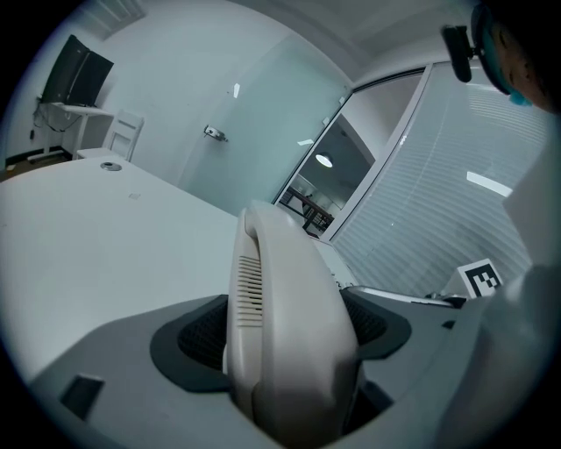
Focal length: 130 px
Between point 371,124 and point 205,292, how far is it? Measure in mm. They're about 2276 mm apart.
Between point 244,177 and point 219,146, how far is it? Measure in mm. They're about 349 mm apart.
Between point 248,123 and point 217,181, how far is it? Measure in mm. They're about 572 mm apart.
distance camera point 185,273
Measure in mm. Estimated at 167 mm.
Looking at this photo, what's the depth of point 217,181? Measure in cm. Roughly 108.9 cm.
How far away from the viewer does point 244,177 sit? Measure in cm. Its depth is about 114.7 cm.
